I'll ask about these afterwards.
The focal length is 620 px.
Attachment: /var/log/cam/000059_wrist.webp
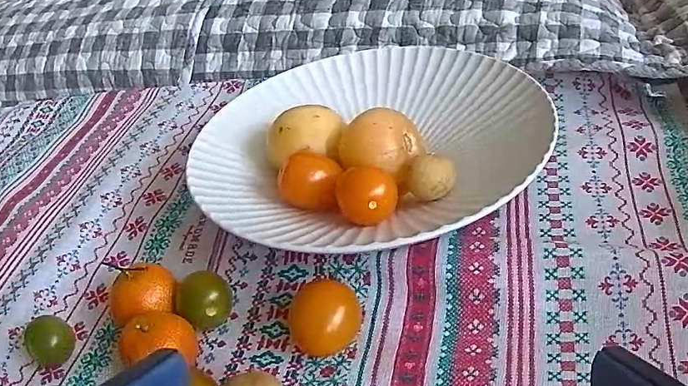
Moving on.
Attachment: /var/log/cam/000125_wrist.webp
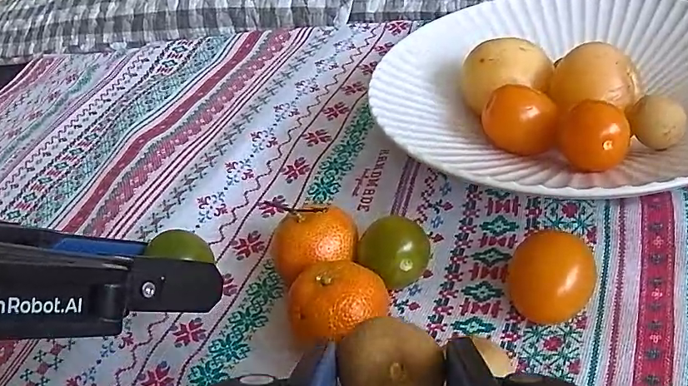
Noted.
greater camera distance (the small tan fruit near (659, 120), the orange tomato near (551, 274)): The small tan fruit.
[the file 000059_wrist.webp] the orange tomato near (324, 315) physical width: 34 mm.
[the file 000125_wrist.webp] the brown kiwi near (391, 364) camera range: 136 mm.
